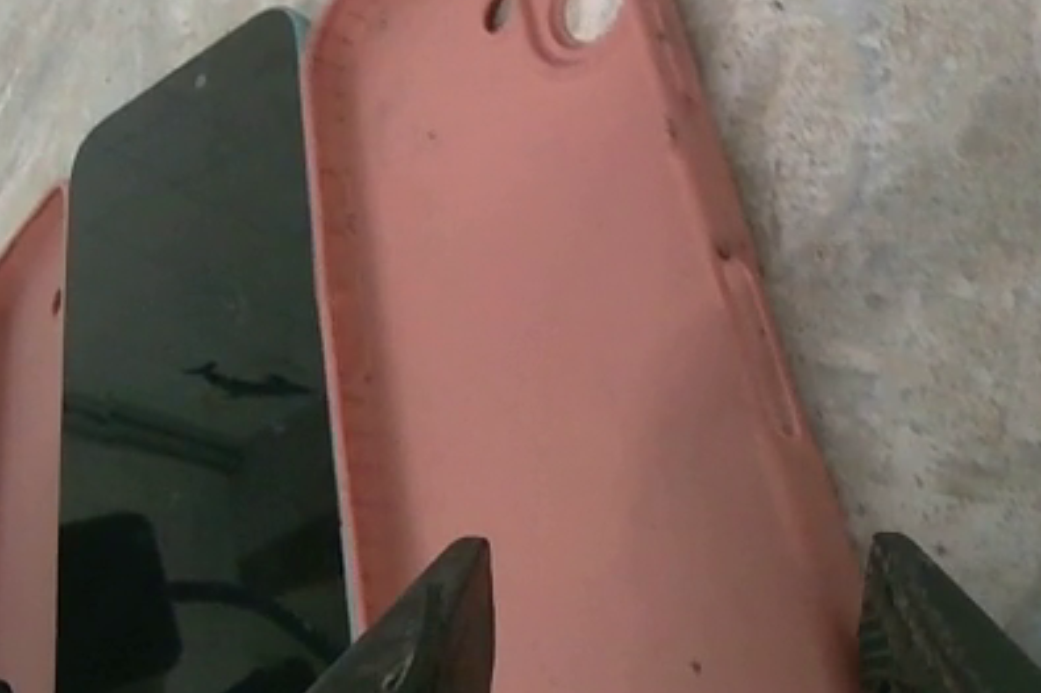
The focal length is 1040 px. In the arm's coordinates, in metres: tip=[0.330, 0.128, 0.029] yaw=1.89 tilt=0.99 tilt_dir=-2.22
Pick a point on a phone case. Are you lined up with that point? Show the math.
Phone case: pixel (557, 372)
Going straight down, the gripper lands at: (798, 588)
Error right in the picture ~ -0.038 m
Error up in the picture ~ 0.026 m
Picture right, in the arm's axes = (cos(yaw), sin(yaw)) = (cos(1.89), sin(1.89)) = (-0.314, 0.949)
Picture up, in the arm's axes = (-sin(yaw), cos(yaw)) = (-0.949, -0.314)
Move = error right * picture right + error up * picture up = -0.038 * (-0.314, 0.949) + 0.026 * (-0.949, -0.314) = (-0.013, -0.044) m
New position = tip + move = (0.330, 0.128) + (-0.013, -0.044) = (0.317, 0.084) m
Length of the move = sqrt((-0.013)**2 + (-0.044)**2) = 0.046 m
Lined up (within 0.02 m)? 0.046 >= 0.02, so no
